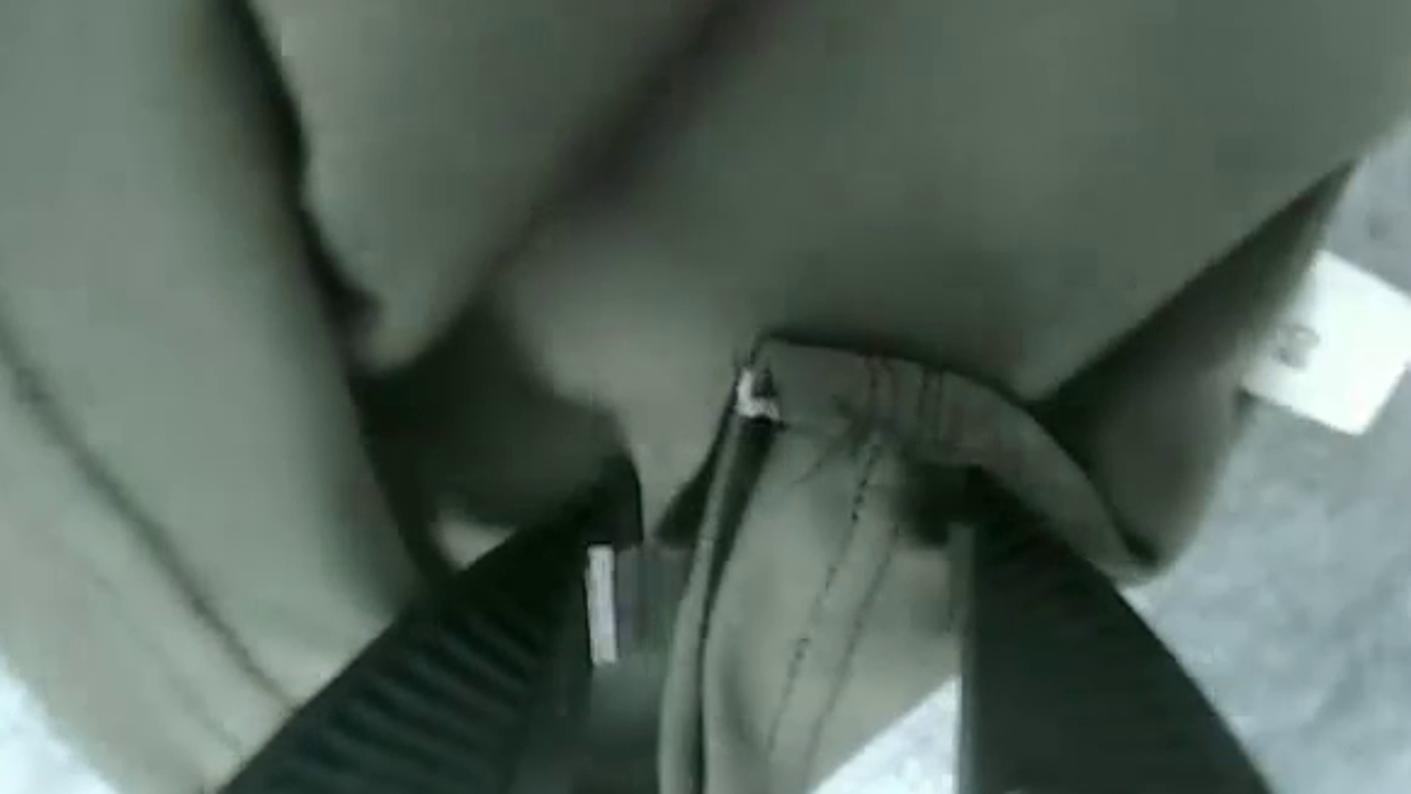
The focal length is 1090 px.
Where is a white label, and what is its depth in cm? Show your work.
Position in the image: (1341, 341)
Endpoints: (1297, 417), (1384, 279)
Apparent size = sqrt((1384 - 1297)**2 + (417 - 279)**2) = 163 px
Physical size ~ 1.9 cm
Distance = focal length * physical size / apparent size = 1090 * 1.9 / 163 = 12.7 cm
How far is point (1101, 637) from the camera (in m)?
0.10
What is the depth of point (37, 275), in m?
0.10
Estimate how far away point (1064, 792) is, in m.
0.08
